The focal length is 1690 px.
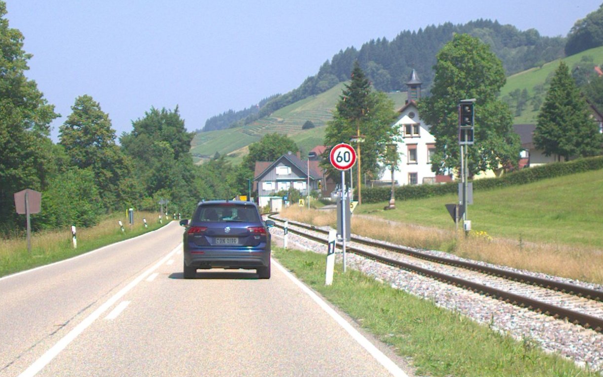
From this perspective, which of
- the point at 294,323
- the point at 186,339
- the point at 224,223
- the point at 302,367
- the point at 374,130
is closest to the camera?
the point at 302,367

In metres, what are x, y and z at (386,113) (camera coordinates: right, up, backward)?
(1.90, 1.67, -38.01)

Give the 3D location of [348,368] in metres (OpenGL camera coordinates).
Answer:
(0.46, -1.74, -16.40)

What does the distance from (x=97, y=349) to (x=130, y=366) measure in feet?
6.76

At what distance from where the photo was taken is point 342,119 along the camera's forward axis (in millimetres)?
37793

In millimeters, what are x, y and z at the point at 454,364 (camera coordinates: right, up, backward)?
(1499, -1712, -16551)

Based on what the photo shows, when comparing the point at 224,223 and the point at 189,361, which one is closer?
the point at 189,361

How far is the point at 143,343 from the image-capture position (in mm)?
19313

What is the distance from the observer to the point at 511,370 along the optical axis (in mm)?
16084

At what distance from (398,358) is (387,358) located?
119 mm

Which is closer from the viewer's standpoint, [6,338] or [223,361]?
[223,361]

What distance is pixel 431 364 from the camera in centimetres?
1663

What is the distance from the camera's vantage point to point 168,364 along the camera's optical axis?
16.5m

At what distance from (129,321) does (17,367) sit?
6.82 m

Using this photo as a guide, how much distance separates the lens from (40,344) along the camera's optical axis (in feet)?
62.4

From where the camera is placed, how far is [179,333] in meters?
20.7

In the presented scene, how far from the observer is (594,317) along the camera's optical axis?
27.2 metres

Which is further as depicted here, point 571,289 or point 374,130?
point 374,130

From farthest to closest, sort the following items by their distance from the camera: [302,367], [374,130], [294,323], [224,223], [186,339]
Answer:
[374,130] > [224,223] > [294,323] > [186,339] > [302,367]

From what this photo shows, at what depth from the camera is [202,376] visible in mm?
15385

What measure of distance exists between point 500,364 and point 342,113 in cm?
2190

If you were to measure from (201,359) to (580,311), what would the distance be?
1261 centimetres

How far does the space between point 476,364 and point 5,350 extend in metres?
5.24
